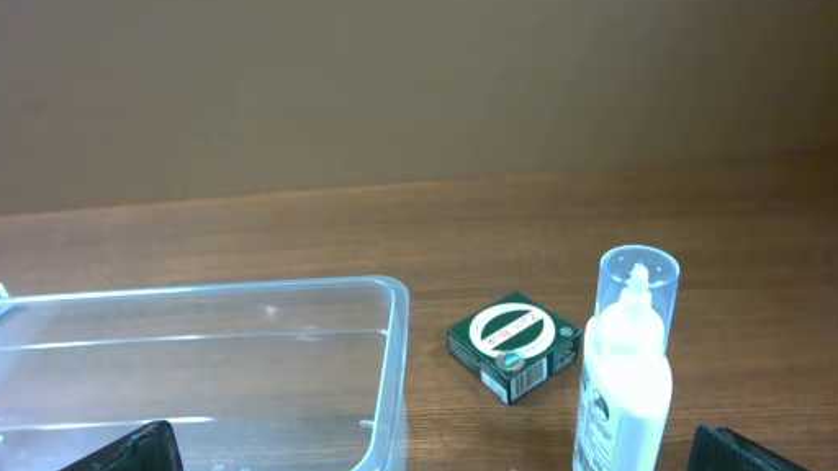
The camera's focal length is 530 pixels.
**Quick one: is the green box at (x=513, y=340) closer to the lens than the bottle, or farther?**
Farther

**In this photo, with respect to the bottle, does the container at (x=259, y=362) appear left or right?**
Left

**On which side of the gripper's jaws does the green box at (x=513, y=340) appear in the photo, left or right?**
Right

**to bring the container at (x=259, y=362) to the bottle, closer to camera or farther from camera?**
Closer

